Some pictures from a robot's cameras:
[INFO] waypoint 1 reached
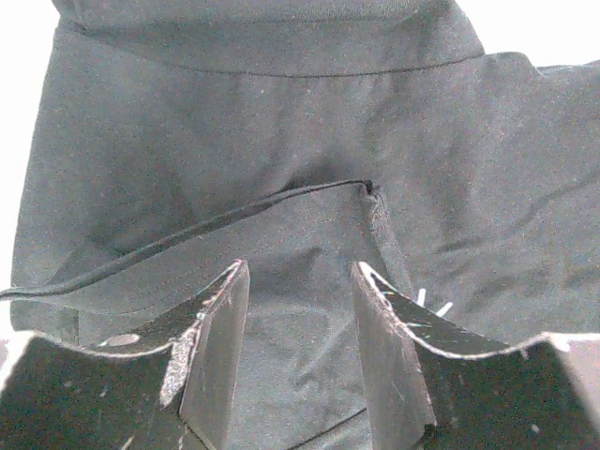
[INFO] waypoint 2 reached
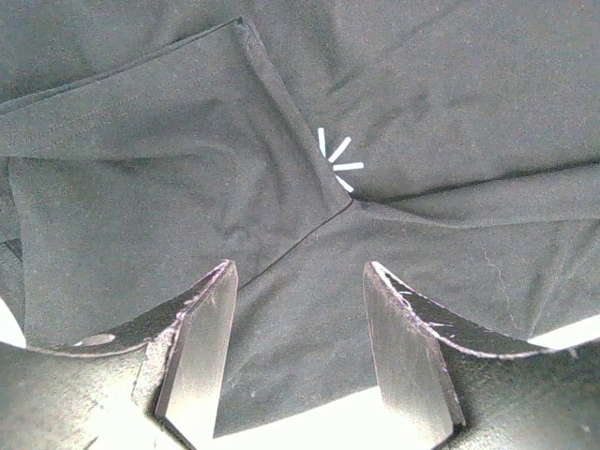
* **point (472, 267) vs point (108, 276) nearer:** point (108, 276)
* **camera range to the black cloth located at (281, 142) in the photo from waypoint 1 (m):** 0.185
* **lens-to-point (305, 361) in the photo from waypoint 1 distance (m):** 0.218
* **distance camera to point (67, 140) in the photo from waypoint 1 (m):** 0.175
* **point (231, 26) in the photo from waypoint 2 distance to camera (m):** 0.209
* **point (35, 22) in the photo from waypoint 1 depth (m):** 0.162
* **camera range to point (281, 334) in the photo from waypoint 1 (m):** 0.211
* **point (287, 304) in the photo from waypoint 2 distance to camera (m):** 0.267
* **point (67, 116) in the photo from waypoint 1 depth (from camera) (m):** 0.173
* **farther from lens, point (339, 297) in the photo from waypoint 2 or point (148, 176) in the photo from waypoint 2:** point (339, 297) in the photo from waypoint 2
